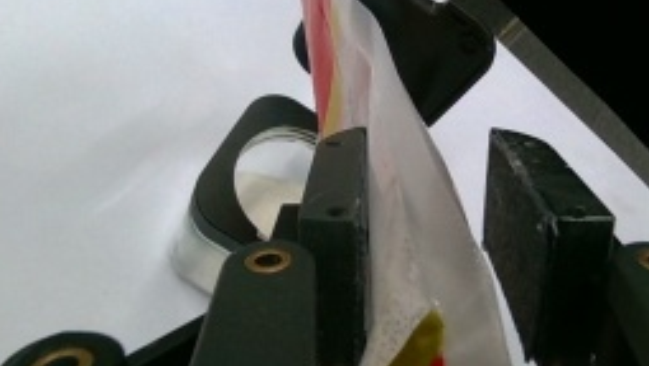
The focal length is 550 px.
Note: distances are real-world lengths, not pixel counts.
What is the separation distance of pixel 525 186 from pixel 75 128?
0.884 ft

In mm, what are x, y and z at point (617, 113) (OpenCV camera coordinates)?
(583, -139, 1046)

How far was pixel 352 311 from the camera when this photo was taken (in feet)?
0.263

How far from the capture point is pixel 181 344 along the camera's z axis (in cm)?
7.4

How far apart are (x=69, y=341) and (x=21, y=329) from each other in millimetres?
220

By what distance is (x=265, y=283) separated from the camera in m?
0.071

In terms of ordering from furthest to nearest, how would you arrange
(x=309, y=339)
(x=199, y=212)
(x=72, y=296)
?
(x=72, y=296), (x=199, y=212), (x=309, y=339)

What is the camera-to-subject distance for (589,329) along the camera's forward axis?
79 millimetres

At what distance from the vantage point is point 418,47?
0.702 ft

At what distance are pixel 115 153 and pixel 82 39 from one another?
73mm

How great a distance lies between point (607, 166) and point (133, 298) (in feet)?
1.211

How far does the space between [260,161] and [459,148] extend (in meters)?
0.145

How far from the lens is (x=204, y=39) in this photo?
350 mm

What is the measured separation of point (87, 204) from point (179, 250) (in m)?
0.051

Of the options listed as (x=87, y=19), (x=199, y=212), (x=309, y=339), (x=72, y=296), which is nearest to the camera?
(x=309, y=339)

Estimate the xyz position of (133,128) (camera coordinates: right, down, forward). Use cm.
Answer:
(-10.3, -3.0, 31.0)

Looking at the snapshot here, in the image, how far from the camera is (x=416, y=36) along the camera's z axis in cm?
21.2

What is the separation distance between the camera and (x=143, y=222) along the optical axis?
29.1cm

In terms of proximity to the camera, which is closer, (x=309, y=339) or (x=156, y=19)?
(x=309, y=339)

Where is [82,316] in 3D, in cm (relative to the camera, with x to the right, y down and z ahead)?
(-11.0, 6.1, 26.4)

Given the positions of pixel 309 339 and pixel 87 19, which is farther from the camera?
pixel 87 19

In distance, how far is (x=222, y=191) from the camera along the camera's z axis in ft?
0.734

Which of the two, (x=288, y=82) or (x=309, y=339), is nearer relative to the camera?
(x=309, y=339)
